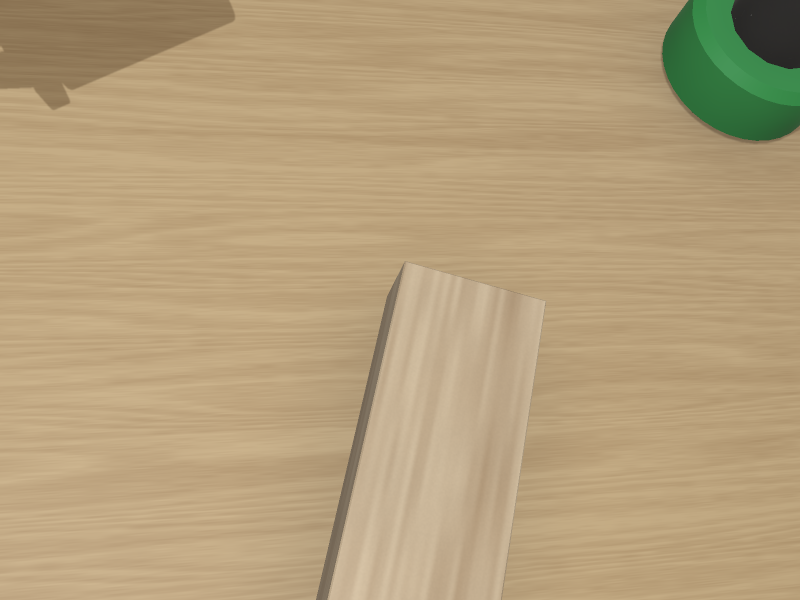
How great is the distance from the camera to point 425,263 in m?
0.332

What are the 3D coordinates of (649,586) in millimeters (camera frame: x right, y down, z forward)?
(88, 101, 302)

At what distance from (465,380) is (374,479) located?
0.146 ft

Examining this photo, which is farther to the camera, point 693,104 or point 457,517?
point 693,104

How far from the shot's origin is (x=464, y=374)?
0.281 m

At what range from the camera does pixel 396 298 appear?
0.942 feet

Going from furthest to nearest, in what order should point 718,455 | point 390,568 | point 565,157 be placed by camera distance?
point 565,157 > point 718,455 > point 390,568

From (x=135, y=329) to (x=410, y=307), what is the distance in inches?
3.80

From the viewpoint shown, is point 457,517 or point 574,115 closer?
point 457,517

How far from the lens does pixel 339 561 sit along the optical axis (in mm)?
252

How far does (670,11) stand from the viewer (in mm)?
408

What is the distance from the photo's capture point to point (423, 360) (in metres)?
0.280

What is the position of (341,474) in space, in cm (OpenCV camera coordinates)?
(-2.0, 6.0, 29.5)

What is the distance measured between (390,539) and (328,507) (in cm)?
3.9

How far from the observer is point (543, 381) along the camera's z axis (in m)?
0.323

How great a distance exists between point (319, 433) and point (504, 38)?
197 mm

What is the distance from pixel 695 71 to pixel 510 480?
0.674ft

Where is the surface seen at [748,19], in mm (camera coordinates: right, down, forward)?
(144, -116, 355)

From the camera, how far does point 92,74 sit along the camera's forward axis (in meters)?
0.333

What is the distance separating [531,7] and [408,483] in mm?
235

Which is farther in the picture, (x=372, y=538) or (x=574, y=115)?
(x=574, y=115)

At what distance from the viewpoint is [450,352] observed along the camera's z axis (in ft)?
0.929

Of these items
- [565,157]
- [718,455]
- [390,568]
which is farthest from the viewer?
[565,157]
